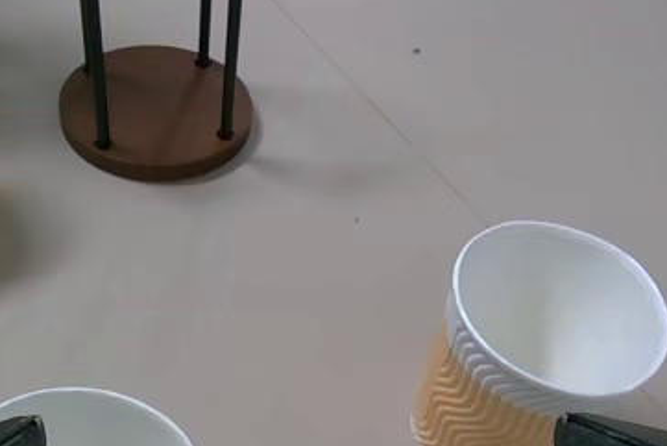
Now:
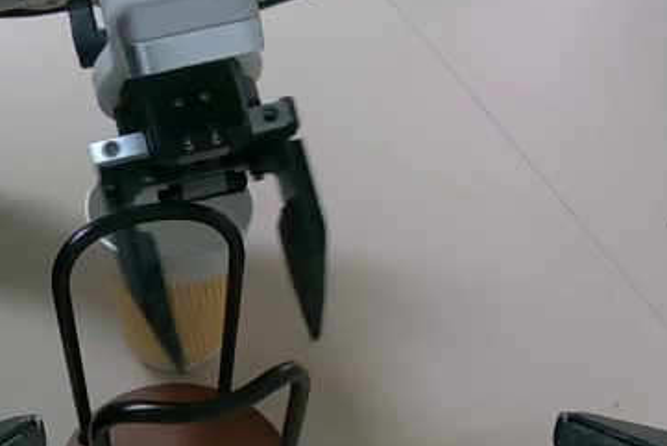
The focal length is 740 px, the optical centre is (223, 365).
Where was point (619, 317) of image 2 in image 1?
[359, 140]
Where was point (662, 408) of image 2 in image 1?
[398, 218]
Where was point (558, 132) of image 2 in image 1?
out of view
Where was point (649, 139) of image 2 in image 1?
out of view
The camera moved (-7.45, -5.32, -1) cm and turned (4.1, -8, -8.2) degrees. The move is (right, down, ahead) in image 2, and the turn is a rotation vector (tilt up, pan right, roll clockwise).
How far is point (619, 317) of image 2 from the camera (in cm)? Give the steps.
Match in image 1: (359, 140)
Lens distortion: small
Corrected for the turn = (359, 140) rotated by (-4.1, 8, 8.2) degrees = (494, 218)
Shift in x = 494 - 619 = -125 px
Pixels from centre = 494 - 223 = 271 px
Depth = (focal length × move right - pixels from centre × move ahead) / shift = (740 × (-7.45) - 271 × (-1)) / (-125) = (-5513 - (-271)) / (-125) = -5242 / (-125) = 41.9 cm
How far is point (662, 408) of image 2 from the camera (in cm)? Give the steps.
Match in image 1: (398, 218)
Lens distortion: small
Corrected for the turn = (398, 218) rotated by (-4.1, 8, 8.2) degrees = (525, 302)
Shift in x = 525 - 662 = -137 px
Pixels from centre = 525 - 223 = 302 px
Depth = (focal length × move right - pixels from centre × move ahead) / shift = (740 × (-7.45) - 302 × (-1)) / (-137) = (-5513 - (-302)) / (-137) = -5211 / (-137) = 38.0 cm
